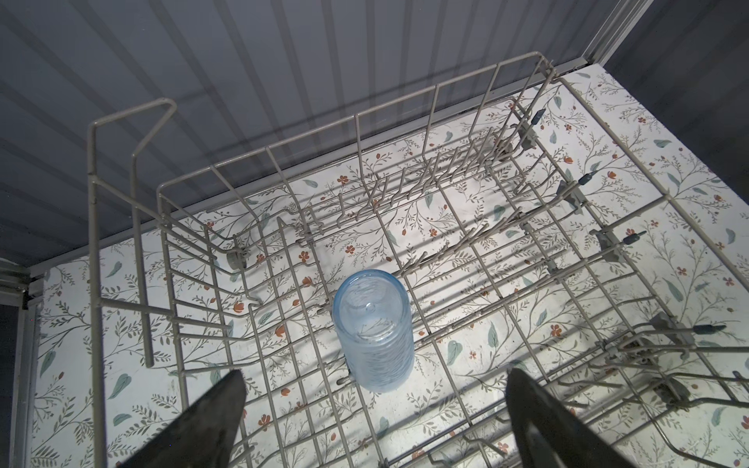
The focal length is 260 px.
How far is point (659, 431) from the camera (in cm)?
32.2
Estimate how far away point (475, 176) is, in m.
0.471
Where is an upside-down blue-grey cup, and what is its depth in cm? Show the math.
Location: (375, 336)
Endpoints: (338, 338), (411, 324)
Size in pixels = √((411 − 338)² + (338 − 324)²) = 74 px
Real size ≈ 5.9 cm
Depth = focal length × real size / size in pixels = 260 × 5.9 / 74 = 20.7 cm
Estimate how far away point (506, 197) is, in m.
0.443
